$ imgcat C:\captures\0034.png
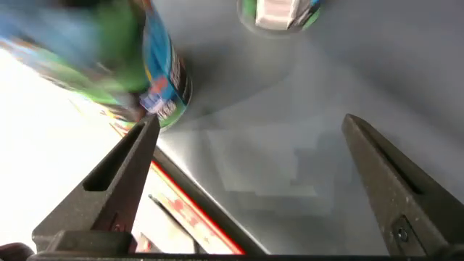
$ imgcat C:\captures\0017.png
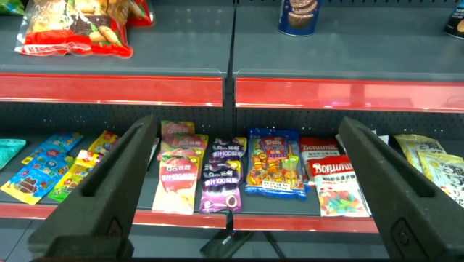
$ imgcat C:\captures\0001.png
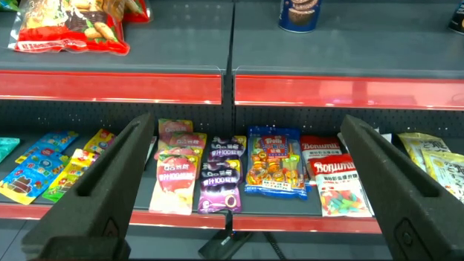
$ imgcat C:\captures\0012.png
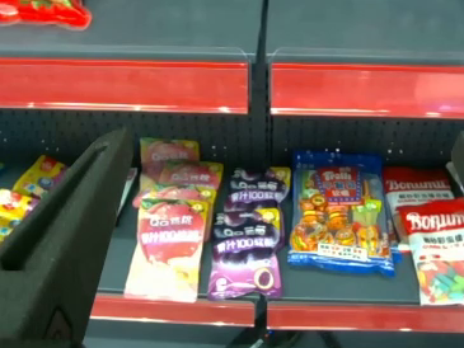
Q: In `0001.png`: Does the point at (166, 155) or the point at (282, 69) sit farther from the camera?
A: That would be the point at (166, 155).
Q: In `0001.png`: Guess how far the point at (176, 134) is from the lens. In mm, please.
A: Roughly 769 mm.
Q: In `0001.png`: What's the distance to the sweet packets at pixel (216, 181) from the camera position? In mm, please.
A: 647 mm from the camera.
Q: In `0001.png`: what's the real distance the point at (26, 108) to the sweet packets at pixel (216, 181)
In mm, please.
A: Somewhere around 646 mm.
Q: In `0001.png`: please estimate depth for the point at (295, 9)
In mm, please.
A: It's 397 mm away.
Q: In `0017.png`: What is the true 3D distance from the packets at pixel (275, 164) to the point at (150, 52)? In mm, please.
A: It comes to 442 mm.
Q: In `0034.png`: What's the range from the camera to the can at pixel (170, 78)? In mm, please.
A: Roughly 145 mm.
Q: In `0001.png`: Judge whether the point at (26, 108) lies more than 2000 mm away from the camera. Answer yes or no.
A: no
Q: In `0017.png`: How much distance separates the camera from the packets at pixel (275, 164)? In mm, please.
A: Maybe 672 mm.
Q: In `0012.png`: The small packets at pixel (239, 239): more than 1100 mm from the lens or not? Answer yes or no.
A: no
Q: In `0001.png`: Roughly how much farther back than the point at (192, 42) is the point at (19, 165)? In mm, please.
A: Just about 290 mm.
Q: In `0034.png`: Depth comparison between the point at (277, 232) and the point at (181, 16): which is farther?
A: Looks like the point at (181, 16).
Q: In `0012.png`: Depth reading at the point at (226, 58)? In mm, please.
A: Roughly 325 mm from the viewpoint.
